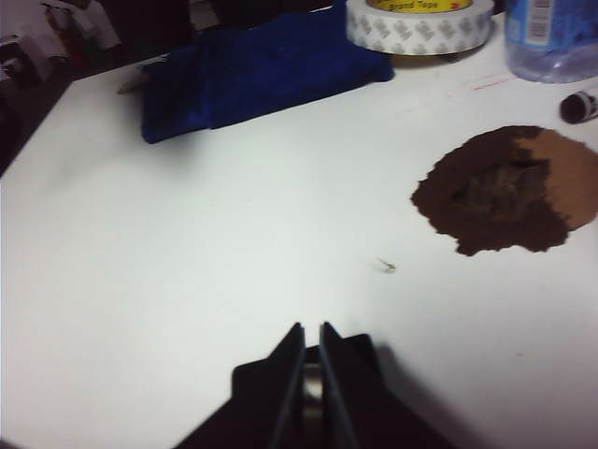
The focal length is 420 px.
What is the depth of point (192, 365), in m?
0.170
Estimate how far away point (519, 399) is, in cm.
13.7
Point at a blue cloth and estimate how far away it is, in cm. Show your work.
Location: (252, 71)
Endpoints: (141, 99), (349, 40)
Apparent span = √((349 - 141)² + (99 - 40)²) = 216 px
True span ≈ 19.2 cm
Distance = focal length × true span / apparent span = 420 × 19.2 / 216 = 37.3 cm
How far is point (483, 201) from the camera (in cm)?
20.6
